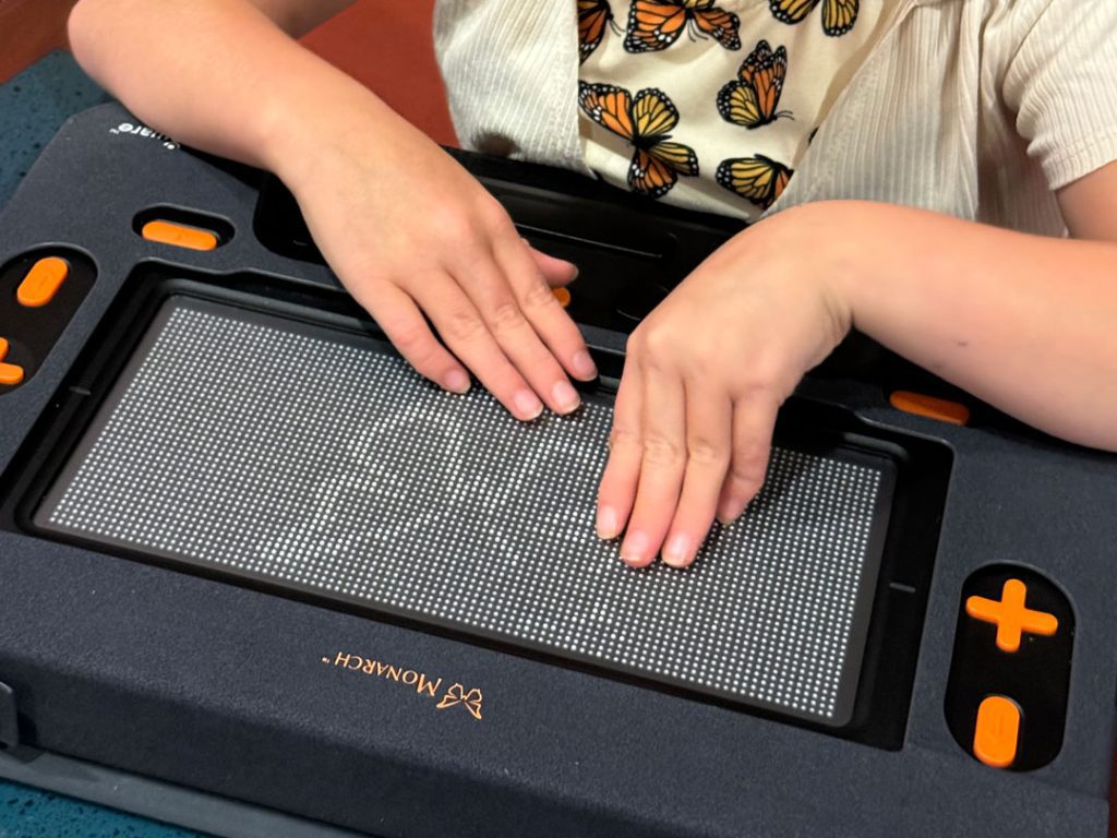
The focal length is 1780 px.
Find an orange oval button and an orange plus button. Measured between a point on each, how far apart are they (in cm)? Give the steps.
Orange oval button: at (929, 407), depth ≈ 55.0 cm
Orange plus button: at (1011, 615), depth ≈ 50.4 cm
Offset in the image plane ≈ 6.1 cm
Depth offset = 55.0 - 50.4 = 4.6 cm
Total distance = √(offset in the image plane² + depth offset²) = √(6.1² + 4.6²) = 7.6 cm
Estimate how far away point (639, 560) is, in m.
0.509
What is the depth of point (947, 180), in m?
0.603
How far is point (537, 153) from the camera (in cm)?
63.3
